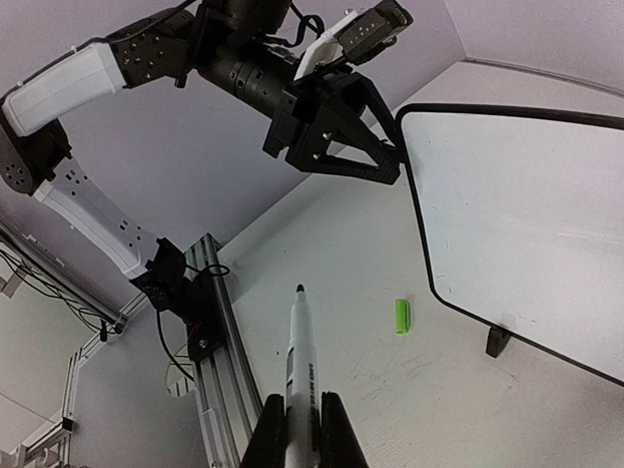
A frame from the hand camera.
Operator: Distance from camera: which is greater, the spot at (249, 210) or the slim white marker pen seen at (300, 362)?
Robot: The spot at (249, 210)
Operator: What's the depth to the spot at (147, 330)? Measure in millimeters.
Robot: 649 millimeters
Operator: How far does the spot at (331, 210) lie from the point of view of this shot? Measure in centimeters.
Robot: 58.9 centimeters
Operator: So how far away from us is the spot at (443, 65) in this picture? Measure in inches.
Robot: 28.3 inches
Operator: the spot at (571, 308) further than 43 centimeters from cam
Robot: No
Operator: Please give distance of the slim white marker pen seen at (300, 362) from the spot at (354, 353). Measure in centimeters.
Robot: 29.8 centimeters
